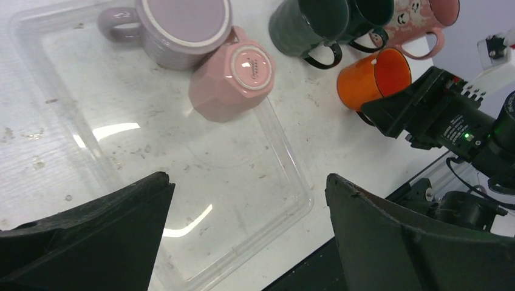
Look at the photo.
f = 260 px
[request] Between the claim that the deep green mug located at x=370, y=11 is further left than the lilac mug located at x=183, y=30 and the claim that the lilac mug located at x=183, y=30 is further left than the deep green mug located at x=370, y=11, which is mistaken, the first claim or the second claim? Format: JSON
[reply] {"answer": "the first claim"}
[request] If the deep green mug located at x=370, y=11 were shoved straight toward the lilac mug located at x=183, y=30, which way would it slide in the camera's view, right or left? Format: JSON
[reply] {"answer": "left"}
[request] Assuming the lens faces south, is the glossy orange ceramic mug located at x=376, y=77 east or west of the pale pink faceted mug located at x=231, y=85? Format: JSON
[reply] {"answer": "west"}
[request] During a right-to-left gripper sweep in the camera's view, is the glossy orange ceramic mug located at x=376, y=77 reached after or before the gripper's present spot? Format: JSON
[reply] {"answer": "before"}
